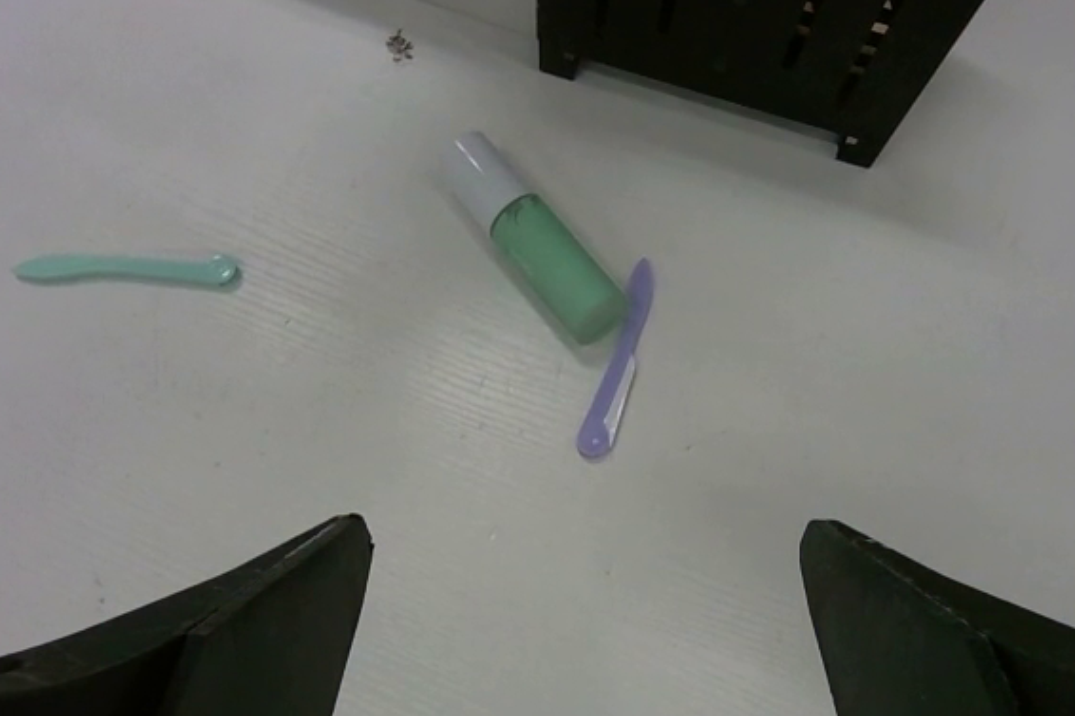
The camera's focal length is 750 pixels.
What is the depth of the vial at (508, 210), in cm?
36.4
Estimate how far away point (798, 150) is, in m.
0.399
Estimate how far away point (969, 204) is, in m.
0.396
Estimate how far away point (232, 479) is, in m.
0.334
